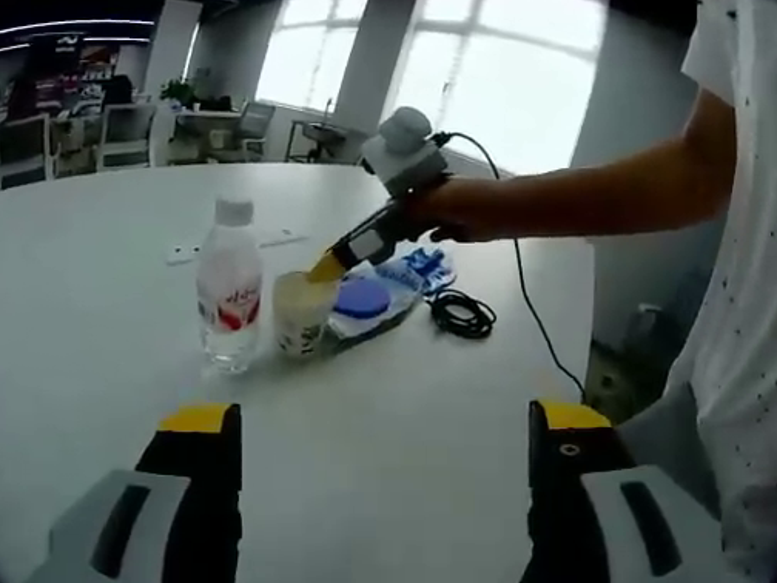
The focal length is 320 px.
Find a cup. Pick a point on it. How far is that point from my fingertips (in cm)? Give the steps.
Where the fingertips would meet: at (379, 388), depth ≈ 12.4 cm
Cup: at (302, 304), depth ≈ 30.5 cm
Forward = object depth - fingertip depth = 30.5 - 12.4 = 18.1 cm
Right of the fingertips ≈ -7.7 cm
Down from the fingertips ≈ -1.1 cm
Distance = sqrt(forward^2 + right^2 + down^2) = sqrt(18.1^2 + (-7.7)^2 + (-1.1)^2) = 19.7 cm
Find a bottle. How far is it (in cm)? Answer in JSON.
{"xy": [230, 267], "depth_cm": 24.0}
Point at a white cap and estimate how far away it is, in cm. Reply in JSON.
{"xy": [233, 213], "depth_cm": 22.8}
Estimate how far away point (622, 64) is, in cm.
154.9
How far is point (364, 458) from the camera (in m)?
0.250
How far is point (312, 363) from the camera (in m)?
0.340
